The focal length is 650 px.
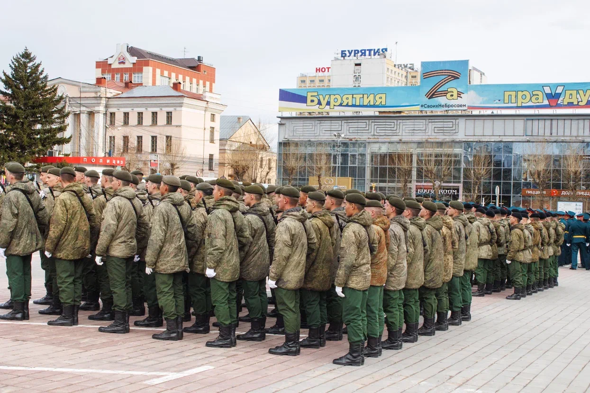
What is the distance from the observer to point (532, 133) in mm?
56469

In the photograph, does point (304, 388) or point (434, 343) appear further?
point (434, 343)

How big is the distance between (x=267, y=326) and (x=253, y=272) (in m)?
1.71

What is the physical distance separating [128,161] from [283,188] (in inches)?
2171

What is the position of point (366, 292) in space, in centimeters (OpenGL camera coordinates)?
(89, -121, -818)

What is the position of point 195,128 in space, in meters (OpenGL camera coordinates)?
(-10.67, 7.29, -69.81)

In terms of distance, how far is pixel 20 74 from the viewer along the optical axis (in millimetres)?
49688

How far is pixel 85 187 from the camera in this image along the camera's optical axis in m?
11.2

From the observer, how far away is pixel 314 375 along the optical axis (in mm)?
7344

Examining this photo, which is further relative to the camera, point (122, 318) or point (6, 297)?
point (6, 297)

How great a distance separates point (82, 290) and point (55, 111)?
44339 mm

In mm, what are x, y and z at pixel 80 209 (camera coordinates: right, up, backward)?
(-3166, -199, -9602)

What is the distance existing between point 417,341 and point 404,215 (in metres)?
1.88

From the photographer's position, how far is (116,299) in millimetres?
9023

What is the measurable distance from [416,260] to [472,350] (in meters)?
1.48

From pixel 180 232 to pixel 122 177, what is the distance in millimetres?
1309

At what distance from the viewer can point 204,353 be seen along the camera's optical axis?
8.10 meters

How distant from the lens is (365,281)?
8.02 m

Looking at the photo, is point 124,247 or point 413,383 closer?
point 413,383

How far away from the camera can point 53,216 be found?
945cm

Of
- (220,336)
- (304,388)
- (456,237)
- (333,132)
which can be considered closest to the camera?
(304,388)

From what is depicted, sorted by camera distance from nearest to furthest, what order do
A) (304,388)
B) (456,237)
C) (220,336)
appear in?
(304,388)
(220,336)
(456,237)

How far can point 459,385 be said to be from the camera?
7293mm
